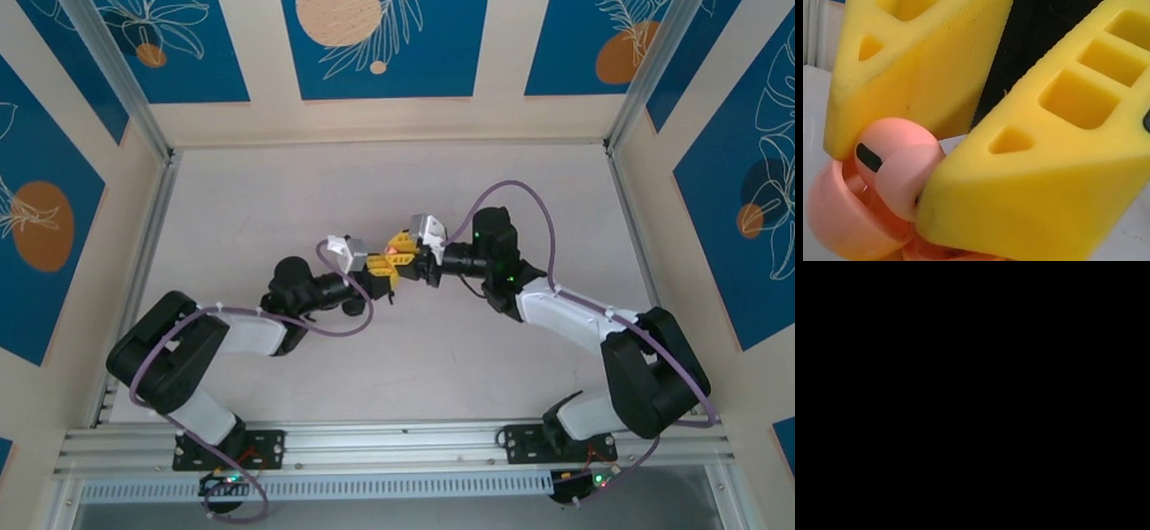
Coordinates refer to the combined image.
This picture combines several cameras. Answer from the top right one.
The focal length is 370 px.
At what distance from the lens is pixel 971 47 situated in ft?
0.294

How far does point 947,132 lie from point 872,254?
0.047 m

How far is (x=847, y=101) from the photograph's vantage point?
0.201 ft

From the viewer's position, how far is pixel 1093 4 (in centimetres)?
10.6

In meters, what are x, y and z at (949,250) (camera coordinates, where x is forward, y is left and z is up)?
(0.069, 0.005, -0.022)

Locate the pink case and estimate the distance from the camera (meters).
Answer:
(852, 223), 0.061 meters

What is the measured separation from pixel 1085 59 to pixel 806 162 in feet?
1.424

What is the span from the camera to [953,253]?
69 mm

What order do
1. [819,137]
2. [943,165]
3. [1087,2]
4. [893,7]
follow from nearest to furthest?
[943,165] → [893,7] → [1087,2] → [819,137]

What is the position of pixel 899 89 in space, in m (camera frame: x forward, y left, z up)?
(0.072, 0.015, 0.008)

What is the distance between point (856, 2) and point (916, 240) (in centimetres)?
4.8

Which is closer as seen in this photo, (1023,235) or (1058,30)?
(1023,235)

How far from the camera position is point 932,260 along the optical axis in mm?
68

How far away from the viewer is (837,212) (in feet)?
0.202

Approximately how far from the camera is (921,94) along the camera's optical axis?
3.19 inches

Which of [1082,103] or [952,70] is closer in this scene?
[1082,103]

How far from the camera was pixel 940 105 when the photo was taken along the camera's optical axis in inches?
3.64
